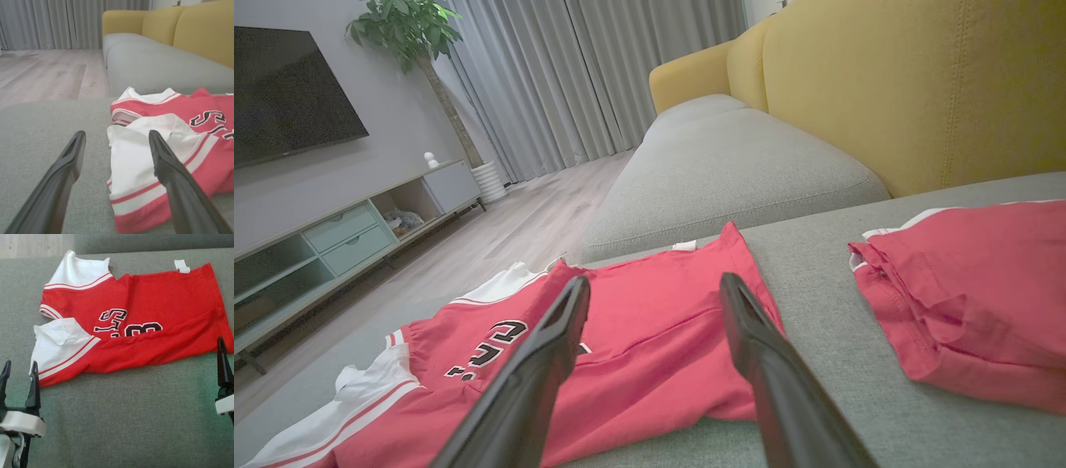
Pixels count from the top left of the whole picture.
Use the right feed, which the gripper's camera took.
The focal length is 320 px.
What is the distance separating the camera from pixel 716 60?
90.40 inches

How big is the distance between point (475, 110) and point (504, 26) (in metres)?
0.923

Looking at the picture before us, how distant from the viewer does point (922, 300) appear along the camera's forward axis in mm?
174

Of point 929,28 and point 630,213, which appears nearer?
point 929,28

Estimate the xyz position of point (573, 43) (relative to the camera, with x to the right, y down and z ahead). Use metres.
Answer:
(-0.749, -2.116, 3.087)

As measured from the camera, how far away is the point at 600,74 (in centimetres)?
321.0

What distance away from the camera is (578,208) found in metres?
2.084

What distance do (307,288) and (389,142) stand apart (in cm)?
135.6

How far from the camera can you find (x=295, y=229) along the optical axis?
153.2 centimetres

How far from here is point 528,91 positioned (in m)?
3.343

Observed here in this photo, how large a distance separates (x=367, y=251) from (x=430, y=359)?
2137 mm

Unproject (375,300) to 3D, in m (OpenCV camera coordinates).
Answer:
(-1.503, 0.220, 1.710)

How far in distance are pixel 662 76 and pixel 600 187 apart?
3.242 ft

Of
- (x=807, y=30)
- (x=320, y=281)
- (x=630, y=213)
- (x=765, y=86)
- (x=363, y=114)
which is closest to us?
(x=630, y=213)

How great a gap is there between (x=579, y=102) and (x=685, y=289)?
358.8 cm

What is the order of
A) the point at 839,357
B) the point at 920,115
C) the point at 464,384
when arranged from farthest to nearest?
1. the point at 920,115
2. the point at 464,384
3. the point at 839,357

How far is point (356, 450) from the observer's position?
0.645ft

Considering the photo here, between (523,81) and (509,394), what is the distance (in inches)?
155.78

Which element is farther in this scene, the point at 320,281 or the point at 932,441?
the point at 320,281

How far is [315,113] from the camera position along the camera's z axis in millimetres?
1903

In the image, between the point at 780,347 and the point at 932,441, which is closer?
the point at 780,347

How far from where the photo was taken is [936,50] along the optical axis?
37.9cm

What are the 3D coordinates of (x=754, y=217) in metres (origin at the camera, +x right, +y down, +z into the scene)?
(0.166, -0.069, 0.518)
